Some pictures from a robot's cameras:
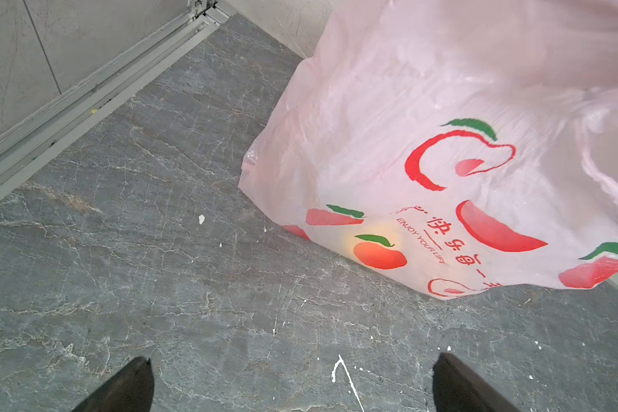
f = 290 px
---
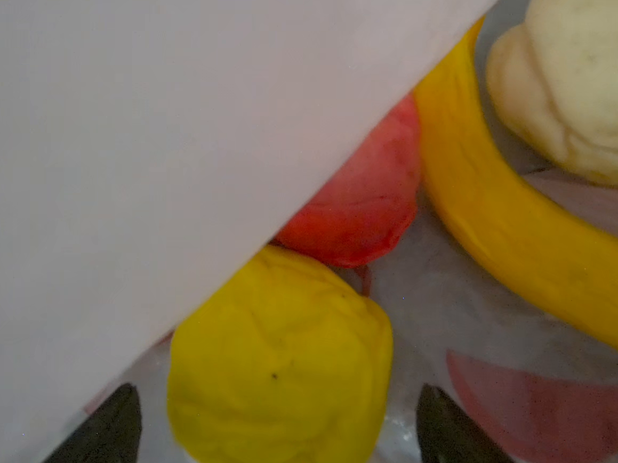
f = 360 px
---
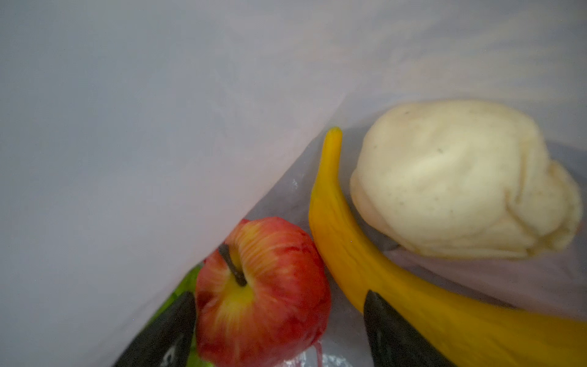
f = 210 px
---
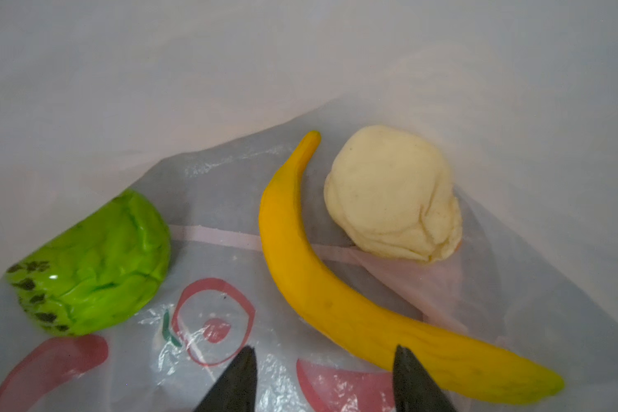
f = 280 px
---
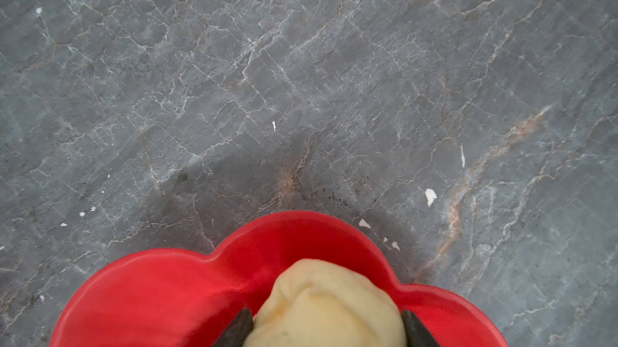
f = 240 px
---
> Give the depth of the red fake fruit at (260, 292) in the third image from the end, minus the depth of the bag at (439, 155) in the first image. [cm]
-8.0 cm.
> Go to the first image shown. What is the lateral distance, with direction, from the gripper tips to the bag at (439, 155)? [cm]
8.6 cm to the right.
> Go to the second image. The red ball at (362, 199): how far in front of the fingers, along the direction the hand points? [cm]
2.7 cm.
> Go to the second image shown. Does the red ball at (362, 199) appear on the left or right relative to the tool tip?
Right.
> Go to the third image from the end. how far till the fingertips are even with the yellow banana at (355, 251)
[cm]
2.3 cm.
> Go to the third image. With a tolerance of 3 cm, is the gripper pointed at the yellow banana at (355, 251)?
No.
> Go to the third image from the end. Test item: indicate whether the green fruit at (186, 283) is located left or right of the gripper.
Left.
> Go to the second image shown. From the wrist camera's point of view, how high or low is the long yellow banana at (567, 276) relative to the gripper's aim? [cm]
1.9 cm up.
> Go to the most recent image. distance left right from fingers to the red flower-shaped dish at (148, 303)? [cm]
8.7 cm to the left.
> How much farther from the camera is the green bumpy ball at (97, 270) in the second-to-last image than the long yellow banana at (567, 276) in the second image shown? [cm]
3.8 cm.
